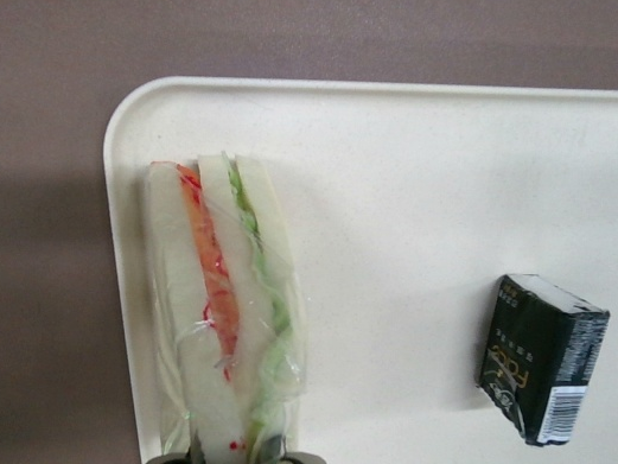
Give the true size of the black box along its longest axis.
7.6 cm, roughly.

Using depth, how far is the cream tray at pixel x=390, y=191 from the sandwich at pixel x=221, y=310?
My estimate is 11.5 cm.

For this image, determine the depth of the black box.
About 22.2 cm from the camera.

